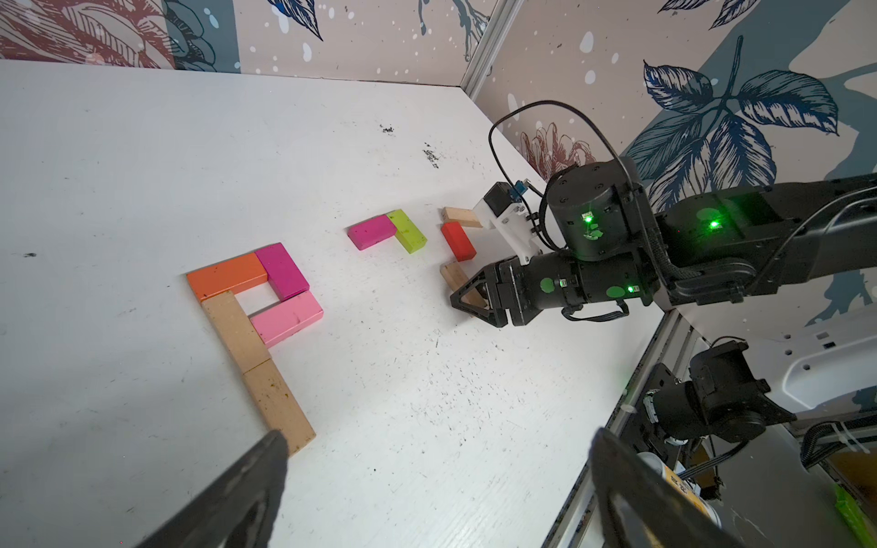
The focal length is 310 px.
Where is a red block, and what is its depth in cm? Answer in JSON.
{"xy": [458, 240], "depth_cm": 46.6}
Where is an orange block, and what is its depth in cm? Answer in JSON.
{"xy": [235, 275], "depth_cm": 29.9}
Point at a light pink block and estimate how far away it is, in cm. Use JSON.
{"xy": [297, 313], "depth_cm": 30.4}
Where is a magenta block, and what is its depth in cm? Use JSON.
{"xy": [379, 229], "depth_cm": 41.0}
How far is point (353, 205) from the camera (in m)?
0.433
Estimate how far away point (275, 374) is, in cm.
26.9
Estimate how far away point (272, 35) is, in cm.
50.8
